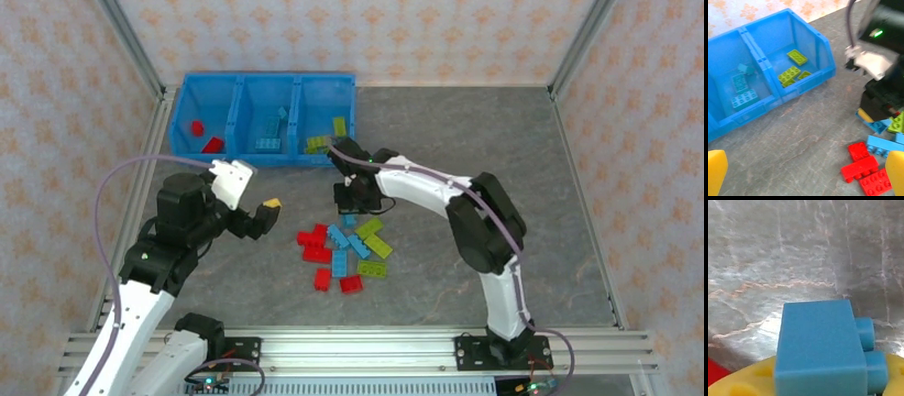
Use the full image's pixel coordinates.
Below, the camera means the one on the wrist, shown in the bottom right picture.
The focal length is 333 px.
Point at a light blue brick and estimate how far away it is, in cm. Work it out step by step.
Position in the image: (820, 364)
Endpoints: (774, 377), (886, 377)
Span in pixels = 886 - 774 = 112 px
Real span: about 2.5 cm
Distance from the camera = focal length * real span / span in pixels = 333 * 2.5 / 112 = 7.4 cm
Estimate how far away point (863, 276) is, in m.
0.116
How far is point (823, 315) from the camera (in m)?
0.089
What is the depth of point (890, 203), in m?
0.108
